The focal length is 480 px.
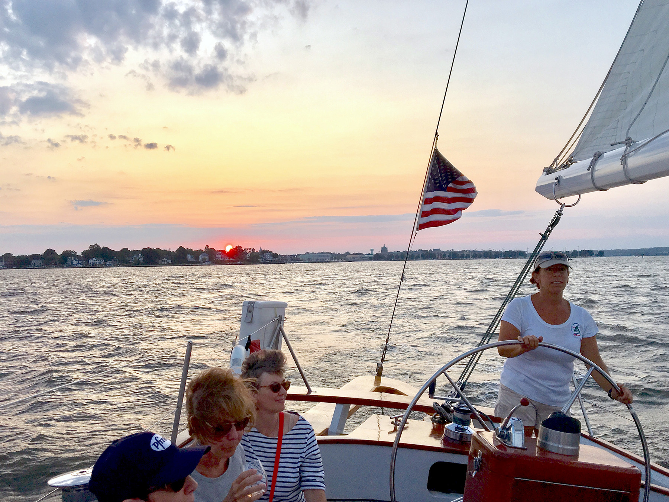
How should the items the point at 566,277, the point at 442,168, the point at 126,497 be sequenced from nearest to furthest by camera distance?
1. the point at 126,497
2. the point at 566,277
3. the point at 442,168

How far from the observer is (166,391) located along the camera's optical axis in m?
9.79

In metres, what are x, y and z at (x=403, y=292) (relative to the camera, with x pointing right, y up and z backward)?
(5.00, -3.02, -34.75)

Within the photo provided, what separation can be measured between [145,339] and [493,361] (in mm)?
11346

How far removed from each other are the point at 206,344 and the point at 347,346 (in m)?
4.30

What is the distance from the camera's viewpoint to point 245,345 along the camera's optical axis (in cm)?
394

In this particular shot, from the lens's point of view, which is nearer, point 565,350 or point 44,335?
point 565,350

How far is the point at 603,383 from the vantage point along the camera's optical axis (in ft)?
8.19

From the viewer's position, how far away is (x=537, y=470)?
152cm

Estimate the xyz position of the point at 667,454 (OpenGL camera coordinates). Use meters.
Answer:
(4.17, -2.55, -6.03)

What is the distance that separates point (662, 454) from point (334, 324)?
1363 cm

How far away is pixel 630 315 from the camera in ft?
62.6

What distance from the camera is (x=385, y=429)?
10.3 feet

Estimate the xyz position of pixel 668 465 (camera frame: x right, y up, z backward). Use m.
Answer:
(3.98, -2.56, -5.73)

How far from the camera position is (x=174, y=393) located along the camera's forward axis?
379 inches

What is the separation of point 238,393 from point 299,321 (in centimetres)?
1854

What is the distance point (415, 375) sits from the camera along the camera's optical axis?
34.7ft

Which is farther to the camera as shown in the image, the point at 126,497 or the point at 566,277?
the point at 566,277

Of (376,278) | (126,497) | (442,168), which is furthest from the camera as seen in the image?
(376,278)

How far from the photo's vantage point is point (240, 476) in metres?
1.42

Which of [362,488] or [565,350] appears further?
[362,488]

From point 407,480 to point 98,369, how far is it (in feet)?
36.7

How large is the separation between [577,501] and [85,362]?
1364 cm
